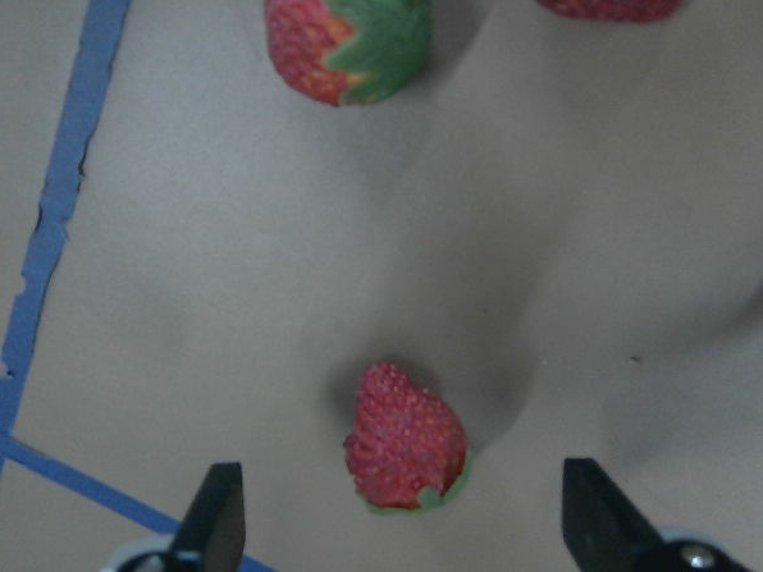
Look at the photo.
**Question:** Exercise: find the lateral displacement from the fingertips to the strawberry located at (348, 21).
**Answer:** Left: 1.3 cm

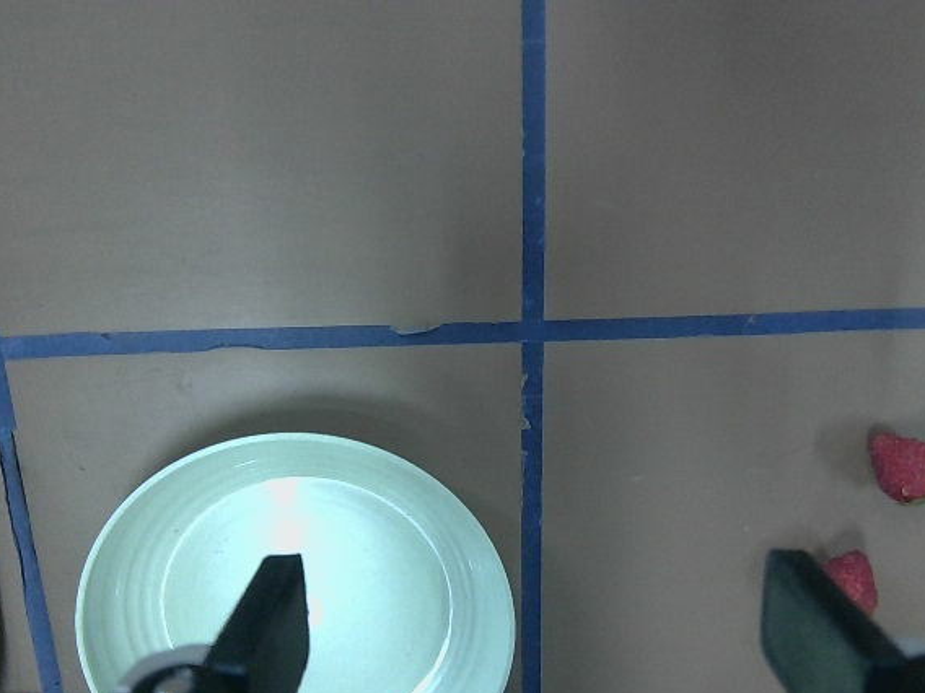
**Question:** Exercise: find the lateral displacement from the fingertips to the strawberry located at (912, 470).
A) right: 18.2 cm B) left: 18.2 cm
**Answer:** A

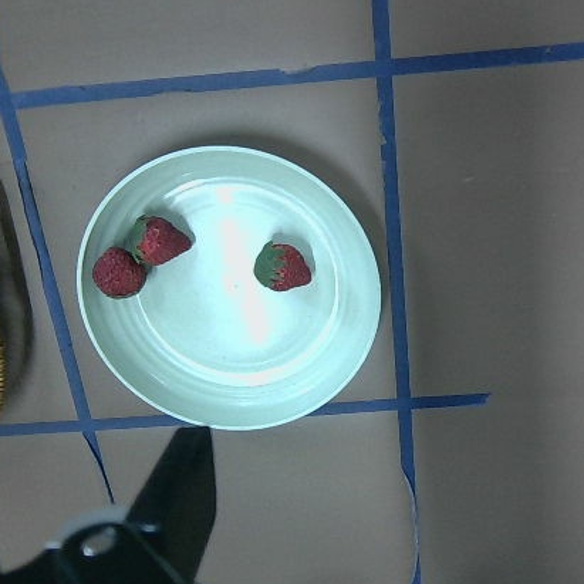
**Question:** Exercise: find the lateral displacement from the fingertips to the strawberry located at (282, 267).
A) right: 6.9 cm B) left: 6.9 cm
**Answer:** B

